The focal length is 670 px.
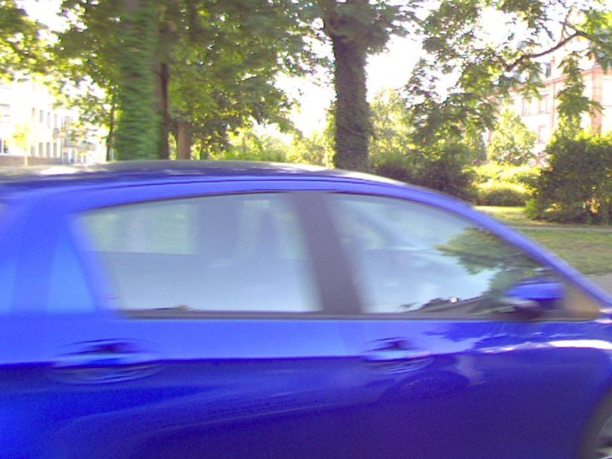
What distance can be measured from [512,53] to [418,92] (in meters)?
5.15

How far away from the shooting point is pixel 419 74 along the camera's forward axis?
20473 millimetres

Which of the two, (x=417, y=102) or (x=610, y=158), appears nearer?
(x=610, y=158)

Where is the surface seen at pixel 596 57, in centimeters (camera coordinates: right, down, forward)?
(839, -476, 1827)

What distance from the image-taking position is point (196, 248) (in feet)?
10.1

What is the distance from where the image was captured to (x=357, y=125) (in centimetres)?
1643

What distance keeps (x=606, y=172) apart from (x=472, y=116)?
187 inches

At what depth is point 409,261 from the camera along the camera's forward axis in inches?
133

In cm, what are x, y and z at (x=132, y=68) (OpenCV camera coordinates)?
(-192, -175, 792)

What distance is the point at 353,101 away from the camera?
645 inches

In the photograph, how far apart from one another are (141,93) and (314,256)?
616 cm

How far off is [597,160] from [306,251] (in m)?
18.1

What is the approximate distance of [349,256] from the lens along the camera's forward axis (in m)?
2.44

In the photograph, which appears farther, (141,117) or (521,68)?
(521,68)

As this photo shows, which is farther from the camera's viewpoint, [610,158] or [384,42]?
[610,158]

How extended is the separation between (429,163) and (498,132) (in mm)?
54677

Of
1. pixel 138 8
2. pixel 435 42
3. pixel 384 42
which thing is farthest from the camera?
pixel 435 42

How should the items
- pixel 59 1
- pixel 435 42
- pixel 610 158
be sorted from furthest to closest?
1. pixel 435 42
2. pixel 610 158
3. pixel 59 1

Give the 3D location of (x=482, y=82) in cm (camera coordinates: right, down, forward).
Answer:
(586, -469, 2162)

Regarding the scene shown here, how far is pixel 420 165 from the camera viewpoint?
2279 centimetres

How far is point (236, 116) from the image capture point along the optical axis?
57.8m

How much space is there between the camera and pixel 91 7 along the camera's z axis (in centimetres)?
996

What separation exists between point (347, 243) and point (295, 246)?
0.29m
